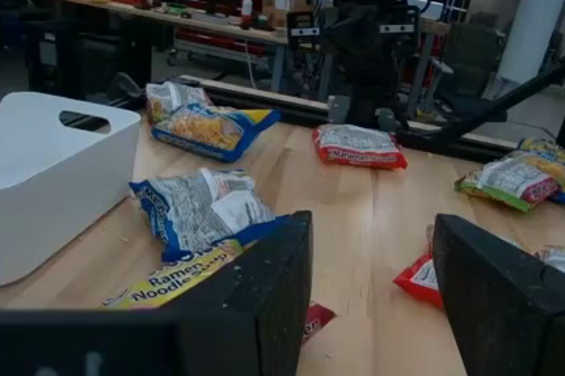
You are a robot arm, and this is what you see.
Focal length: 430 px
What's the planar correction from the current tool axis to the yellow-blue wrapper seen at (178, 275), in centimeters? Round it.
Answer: 12 cm to the left; 12 cm down
